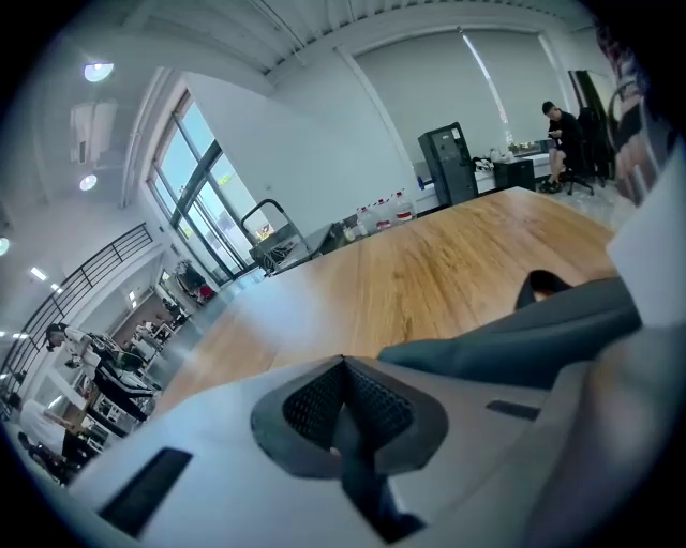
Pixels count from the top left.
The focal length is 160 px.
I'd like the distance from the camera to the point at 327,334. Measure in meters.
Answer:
0.22
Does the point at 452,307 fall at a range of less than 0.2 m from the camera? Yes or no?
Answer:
Yes.
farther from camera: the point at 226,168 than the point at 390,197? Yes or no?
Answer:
Yes.
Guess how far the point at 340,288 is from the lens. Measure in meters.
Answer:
0.29
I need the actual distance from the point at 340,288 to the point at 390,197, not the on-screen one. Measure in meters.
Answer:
2.34
